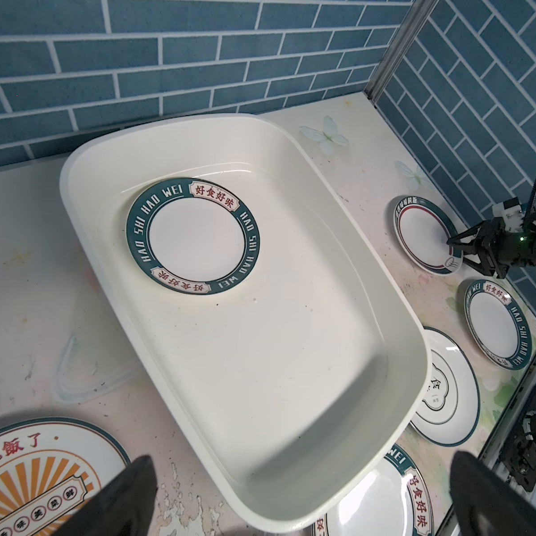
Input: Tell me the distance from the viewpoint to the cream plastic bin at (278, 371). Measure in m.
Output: 0.41 m
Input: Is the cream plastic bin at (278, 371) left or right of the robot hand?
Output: left
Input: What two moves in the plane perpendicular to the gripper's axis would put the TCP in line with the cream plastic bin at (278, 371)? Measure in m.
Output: 0.03 m left and 0.19 m down
